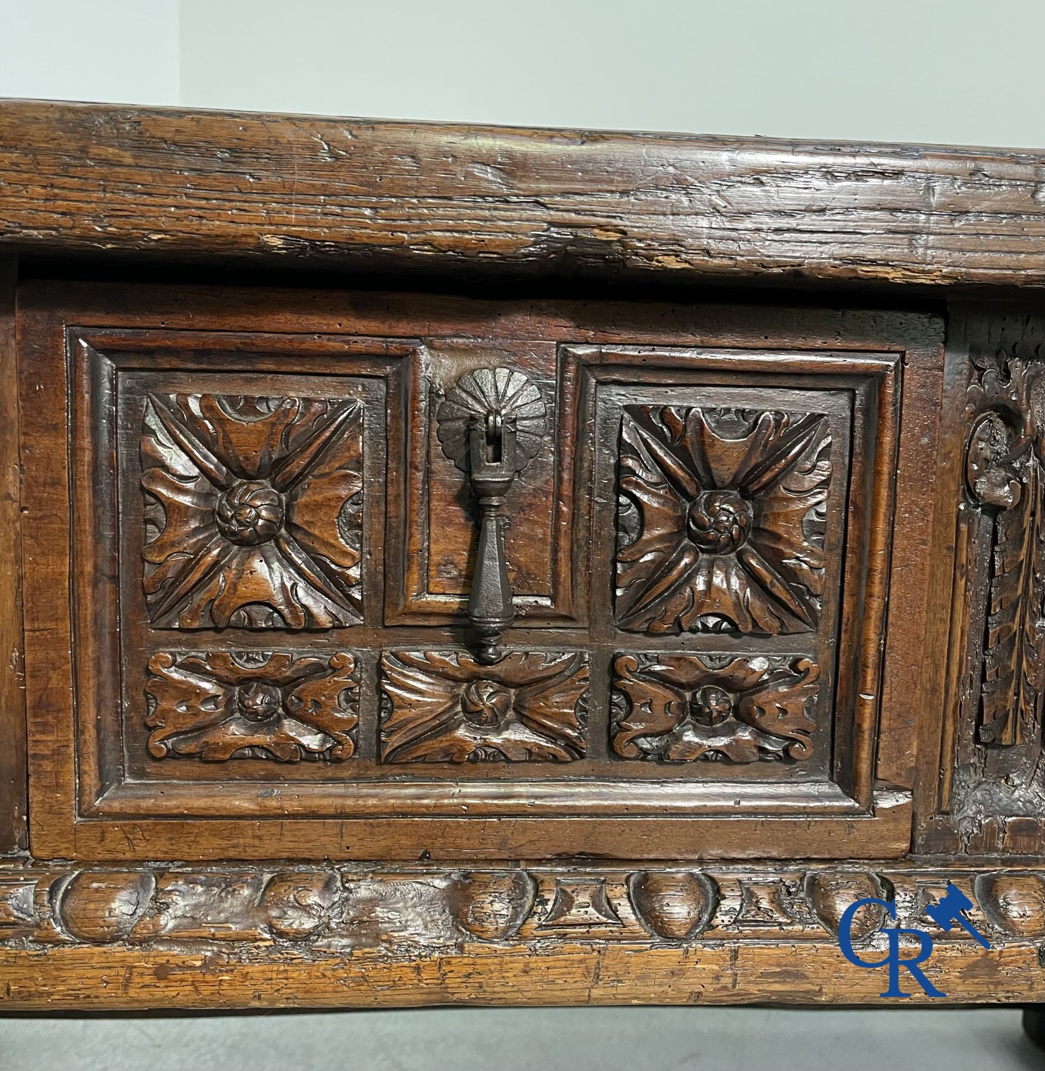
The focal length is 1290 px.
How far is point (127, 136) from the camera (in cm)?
51.6
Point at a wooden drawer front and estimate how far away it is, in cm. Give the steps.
Location: (360, 573)
Opposite edges: (26, 573), (925, 586)
Size in the image = √((925 − 26)² + (586 − 573)²) = 899 px
True size ≈ 40.3 cm
Depth = focal length × true size / size in the image = 1290 × 40.3 / 899 = 57.8 cm
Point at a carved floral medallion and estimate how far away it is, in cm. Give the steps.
Location: (253, 512)
Opposite edges: (235, 396), (270, 628)
Size in the image = √((270 − 235)² + (628 − 396)²) = 235 px
True size ≈ 10.3 cm
Depth = focal length × true size / size in the image = 1290 × 10.3 / 235 = 56.5 cm
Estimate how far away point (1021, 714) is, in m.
0.595
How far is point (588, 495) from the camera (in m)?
0.580
